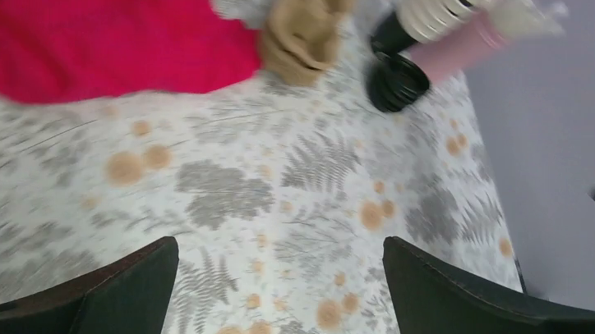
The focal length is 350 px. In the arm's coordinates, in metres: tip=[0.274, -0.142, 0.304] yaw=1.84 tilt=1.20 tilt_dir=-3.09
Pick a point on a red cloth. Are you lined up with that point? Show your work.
Red cloth: at (80, 48)
Where the gripper would land if lowered vertically: (156, 271)
Offset right in the image ≈ -0.107 m
Offset up in the image ≈ 0.222 m
Image right, in the arm's axes = (cos(yaw), sin(yaw)) = (cos(1.84), sin(1.84)) = (-0.266, 0.964)
Image up, in the arm's axes = (-sin(yaw), cos(yaw)) = (-0.964, -0.266)
Move = offset right · image right + offset up · image up = -0.107 · (-0.266, 0.964) + 0.222 · (-0.964, -0.266) = (-0.186, -0.162) m
New position = tip + move = (0.274, -0.142) + (-0.186, -0.162) = (0.088, -0.304) m
Distance to move = √((-0.186)² + (-0.162)²) = 0.247 m
Lined up (within 0.02 m)? 0.247 ≥ 0.02, so no
